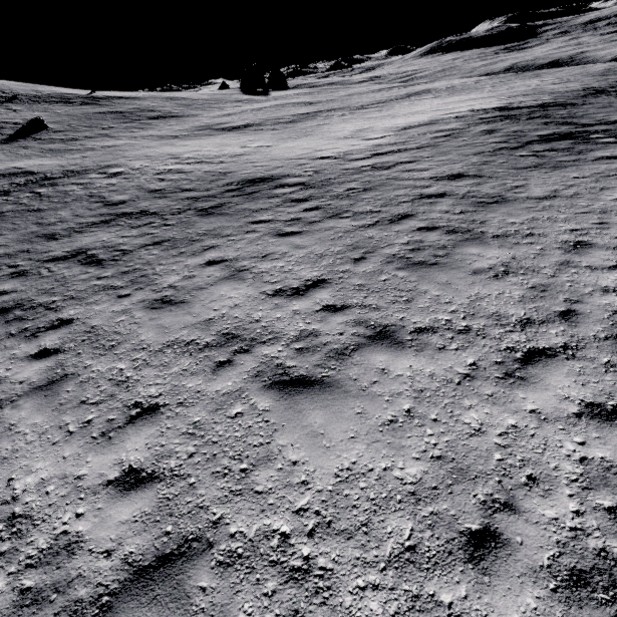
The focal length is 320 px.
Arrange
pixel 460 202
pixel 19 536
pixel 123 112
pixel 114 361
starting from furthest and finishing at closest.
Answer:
1. pixel 123 112
2. pixel 460 202
3. pixel 114 361
4. pixel 19 536

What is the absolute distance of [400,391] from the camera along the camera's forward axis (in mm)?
4515

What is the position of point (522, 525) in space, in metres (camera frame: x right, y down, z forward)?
(2.06, 2.08, 3.08)

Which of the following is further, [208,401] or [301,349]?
[301,349]

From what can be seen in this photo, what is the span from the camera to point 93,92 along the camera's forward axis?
187ft

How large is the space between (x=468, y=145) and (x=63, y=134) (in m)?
36.3

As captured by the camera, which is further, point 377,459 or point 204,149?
point 204,149

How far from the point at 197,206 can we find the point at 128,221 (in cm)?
263

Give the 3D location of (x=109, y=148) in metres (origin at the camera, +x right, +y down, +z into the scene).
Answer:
(-16.20, -13.01, 26.24)

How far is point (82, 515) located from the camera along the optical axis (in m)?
3.74

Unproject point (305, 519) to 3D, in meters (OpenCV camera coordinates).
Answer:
(-0.03, 2.22, 3.38)

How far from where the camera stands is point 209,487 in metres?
3.80

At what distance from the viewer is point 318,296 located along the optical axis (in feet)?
22.0

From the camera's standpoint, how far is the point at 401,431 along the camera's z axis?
13.2 feet

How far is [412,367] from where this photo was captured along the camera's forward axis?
4.84 m

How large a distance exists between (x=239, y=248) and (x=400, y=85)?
58.3 m

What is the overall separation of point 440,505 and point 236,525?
7.10ft

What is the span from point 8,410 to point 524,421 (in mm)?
7695

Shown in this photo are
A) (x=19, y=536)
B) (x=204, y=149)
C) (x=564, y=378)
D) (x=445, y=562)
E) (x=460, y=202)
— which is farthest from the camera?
(x=204, y=149)

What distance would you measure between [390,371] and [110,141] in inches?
1358

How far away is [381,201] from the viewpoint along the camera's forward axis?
35.2ft

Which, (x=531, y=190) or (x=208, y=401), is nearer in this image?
(x=208, y=401)

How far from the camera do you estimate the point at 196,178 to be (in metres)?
16.6
